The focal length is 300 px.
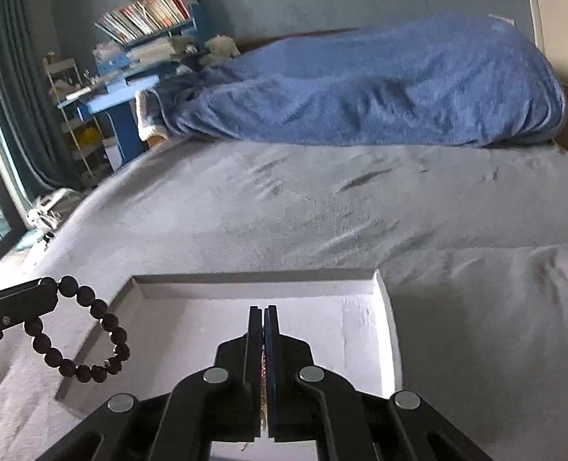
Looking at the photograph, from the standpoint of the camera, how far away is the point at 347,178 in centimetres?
56.8

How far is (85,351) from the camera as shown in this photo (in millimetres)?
247

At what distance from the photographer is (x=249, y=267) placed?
39.1cm

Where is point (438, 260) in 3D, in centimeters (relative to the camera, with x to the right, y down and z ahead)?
(19.4, 3.6, 34.1)

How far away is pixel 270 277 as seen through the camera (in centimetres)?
31.4

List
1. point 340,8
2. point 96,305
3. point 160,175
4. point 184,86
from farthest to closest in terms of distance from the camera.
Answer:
point 340,8 → point 184,86 → point 160,175 → point 96,305

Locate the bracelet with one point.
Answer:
[87,329]

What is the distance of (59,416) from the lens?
206mm

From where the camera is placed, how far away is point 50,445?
174 mm

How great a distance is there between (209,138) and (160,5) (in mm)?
1059

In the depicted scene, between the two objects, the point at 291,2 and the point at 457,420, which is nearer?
the point at 457,420

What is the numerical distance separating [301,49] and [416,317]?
102.2cm

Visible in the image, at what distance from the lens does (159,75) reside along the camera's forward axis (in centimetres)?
119.7

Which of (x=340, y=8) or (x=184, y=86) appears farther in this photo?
(x=340, y=8)

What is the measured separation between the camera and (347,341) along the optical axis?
264 millimetres

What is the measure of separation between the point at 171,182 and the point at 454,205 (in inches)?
24.52

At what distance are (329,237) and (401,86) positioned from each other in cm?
62.9

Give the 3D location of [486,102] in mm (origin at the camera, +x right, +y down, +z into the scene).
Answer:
(536, -337, 608)
